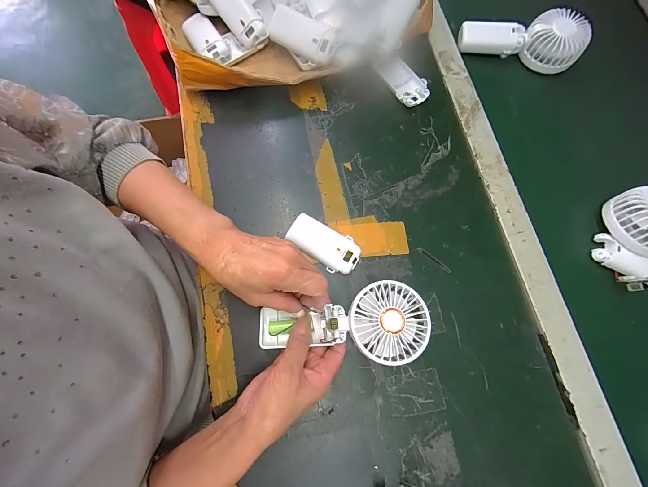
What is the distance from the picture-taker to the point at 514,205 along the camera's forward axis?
383 mm

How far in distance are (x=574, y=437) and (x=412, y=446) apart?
0.609 ft

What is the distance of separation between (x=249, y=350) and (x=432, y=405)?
0.220 metres

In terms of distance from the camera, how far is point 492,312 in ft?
1.164

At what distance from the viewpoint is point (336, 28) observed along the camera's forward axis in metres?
0.389

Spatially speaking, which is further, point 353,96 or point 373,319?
point 353,96

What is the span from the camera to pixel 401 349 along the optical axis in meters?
0.297

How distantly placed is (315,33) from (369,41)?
79mm

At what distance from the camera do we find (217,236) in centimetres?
27.1

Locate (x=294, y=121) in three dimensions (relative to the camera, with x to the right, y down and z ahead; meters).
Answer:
(-0.044, -0.178, 0.412)

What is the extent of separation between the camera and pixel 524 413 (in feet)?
1.084

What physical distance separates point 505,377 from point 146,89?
6.190ft

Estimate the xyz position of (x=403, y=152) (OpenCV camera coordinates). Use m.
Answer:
(0.114, -0.131, 0.404)

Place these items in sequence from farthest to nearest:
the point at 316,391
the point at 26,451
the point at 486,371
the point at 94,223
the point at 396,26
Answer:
the point at 396,26 → the point at 486,371 → the point at 316,391 → the point at 94,223 → the point at 26,451

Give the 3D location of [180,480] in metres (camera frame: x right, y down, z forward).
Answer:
(-0.126, 0.209, 0.248)

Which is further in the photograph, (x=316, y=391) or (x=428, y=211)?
(x=428, y=211)

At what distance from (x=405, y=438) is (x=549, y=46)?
0.571 metres

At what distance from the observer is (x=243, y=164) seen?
1.283ft

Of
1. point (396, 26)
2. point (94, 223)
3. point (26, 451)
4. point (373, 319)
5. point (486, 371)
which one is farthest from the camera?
point (396, 26)

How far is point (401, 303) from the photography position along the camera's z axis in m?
0.317

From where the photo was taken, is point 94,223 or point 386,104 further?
point 386,104

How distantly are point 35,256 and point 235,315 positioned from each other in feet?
0.625

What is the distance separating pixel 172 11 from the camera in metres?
0.448
